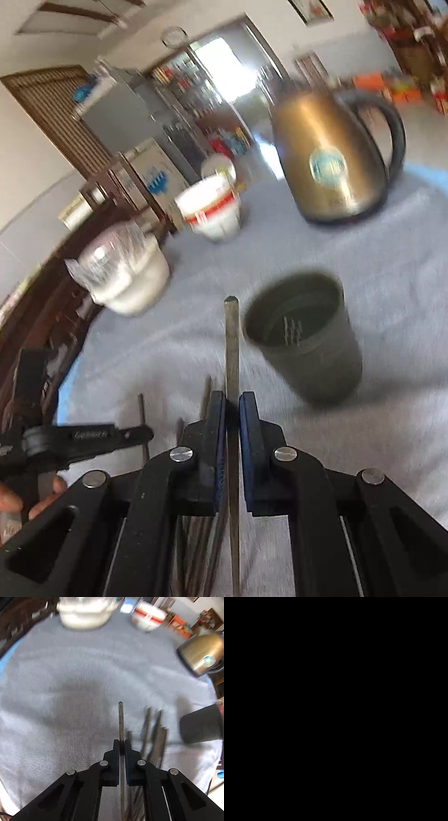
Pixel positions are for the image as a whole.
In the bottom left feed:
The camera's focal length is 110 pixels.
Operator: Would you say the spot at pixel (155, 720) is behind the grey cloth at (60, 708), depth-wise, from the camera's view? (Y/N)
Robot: Y.
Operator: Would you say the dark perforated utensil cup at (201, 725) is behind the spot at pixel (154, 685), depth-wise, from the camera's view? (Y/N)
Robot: N.
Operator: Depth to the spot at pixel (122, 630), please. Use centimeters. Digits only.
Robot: 27.4
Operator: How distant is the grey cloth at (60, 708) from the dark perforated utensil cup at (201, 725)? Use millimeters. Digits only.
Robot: 258
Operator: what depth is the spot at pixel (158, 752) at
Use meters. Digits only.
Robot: 0.167
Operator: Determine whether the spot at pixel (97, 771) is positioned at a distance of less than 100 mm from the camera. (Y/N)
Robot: Y.
